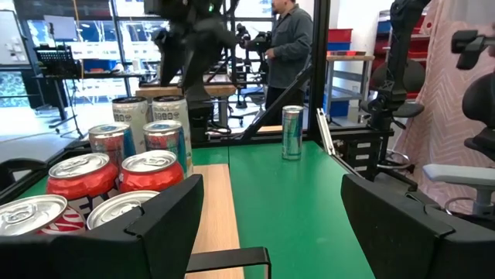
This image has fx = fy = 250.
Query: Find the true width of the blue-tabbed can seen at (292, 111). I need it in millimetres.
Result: 52
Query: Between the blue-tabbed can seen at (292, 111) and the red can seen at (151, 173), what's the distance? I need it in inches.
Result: 18.3
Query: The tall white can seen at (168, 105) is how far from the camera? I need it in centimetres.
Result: 40.9
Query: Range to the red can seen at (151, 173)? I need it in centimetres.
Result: 25.1
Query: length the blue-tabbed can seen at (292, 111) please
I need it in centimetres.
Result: 14.7
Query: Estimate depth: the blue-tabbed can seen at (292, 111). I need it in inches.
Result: 25.6
